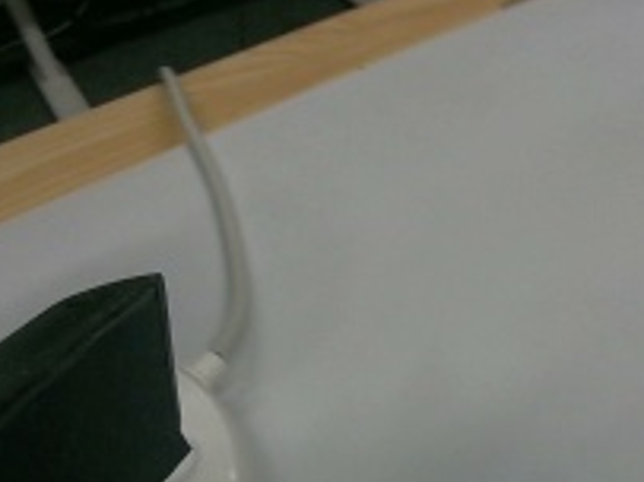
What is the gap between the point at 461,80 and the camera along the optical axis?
1.229 ft

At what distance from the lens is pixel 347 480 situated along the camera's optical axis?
22.1 cm

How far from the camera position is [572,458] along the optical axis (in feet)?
0.694

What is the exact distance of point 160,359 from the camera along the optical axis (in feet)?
0.288

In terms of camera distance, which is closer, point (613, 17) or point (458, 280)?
point (458, 280)

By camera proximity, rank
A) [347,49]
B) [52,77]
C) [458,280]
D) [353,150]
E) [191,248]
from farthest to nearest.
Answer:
[52,77] → [347,49] → [353,150] → [191,248] → [458,280]

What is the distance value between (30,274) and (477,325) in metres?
0.189

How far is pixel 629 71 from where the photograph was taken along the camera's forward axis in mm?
361

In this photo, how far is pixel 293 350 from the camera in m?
0.263

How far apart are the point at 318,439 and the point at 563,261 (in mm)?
122

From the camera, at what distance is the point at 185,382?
22.3 centimetres

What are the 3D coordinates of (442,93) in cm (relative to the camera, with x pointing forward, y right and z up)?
(36.7, 6.5, 7.9)

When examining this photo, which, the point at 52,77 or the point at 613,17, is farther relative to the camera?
the point at 52,77

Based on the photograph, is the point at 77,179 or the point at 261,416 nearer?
the point at 261,416

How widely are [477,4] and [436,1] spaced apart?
2.8 centimetres

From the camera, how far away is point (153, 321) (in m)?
0.087

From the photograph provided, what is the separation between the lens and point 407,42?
16.57 inches

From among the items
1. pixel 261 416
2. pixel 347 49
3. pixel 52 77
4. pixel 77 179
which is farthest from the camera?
pixel 52 77

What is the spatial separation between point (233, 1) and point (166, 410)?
6.211ft

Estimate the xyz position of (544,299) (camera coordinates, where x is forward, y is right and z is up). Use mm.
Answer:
(260, 87, -23)

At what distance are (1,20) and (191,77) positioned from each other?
1615mm

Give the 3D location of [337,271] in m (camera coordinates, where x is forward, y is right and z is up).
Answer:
(0.288, 0.008, -0.013)

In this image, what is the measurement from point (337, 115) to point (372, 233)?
91 mm
